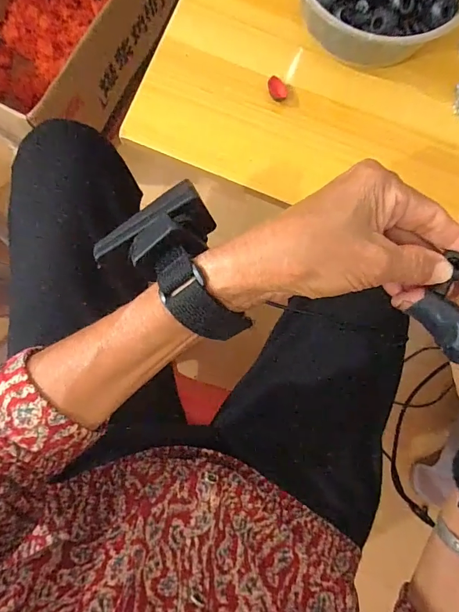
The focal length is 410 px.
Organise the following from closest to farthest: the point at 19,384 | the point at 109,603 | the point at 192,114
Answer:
the point at 109,603
the point at 19,384
the point at 192,114

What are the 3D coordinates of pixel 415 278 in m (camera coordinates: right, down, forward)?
(0.100, -0.015, 0.219)

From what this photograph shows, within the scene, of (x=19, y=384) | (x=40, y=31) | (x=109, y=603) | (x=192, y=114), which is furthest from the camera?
(x=40, y=31)

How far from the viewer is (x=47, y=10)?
814 millimetres

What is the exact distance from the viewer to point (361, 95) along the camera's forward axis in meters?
0.335

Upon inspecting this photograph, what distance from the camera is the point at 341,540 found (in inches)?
14.97

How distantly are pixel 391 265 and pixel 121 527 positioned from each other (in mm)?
232

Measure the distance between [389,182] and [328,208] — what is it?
3.6 cm

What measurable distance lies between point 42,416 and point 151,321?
86mm

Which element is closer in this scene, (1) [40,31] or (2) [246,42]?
(2) [246,42]

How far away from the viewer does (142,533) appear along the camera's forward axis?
0.253 m

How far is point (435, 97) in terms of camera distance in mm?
337

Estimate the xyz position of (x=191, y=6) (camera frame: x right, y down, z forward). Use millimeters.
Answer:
(-32, -252, 342)

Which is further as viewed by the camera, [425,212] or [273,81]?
[273,81]

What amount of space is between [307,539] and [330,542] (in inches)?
1.40

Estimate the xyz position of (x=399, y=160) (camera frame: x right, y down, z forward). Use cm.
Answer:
(14.0, -12.0, 33.5)

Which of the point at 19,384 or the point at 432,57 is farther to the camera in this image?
the point at 432,57

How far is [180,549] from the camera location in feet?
0.883

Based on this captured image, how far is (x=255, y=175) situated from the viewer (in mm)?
327

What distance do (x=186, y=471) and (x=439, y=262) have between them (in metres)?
0.238

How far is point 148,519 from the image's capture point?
26.8 centimetres

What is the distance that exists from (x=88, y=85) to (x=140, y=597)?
28.59 inches

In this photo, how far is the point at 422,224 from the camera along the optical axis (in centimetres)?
22.6
